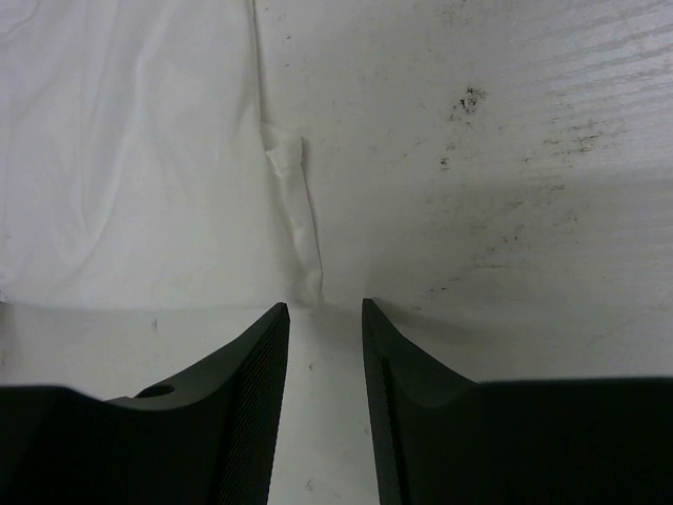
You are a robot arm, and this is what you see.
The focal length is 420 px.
[request] Am I right that the surface at (276,173) is closer to the camera than the surface at (57,338), or not?
(A) No
(B) Yes
[reply] B
[request] I want the one farther from the camera, the surface at (258,243) or the surface at (477,228).
(A) the surface at (258,243)
(B) the surface at (477,228)
[reply] A
[request] what is distance of the surface at (309,430) to the camera
(A) 0.372 meters
(B) 0.181 meters
(C) 0.764 meters
[reply] B
[request] Measure the surface at (309,430) to the surface at (57,338), straight line.
(A) 0.236 meters
(B) 0.496 meters
[reply] A
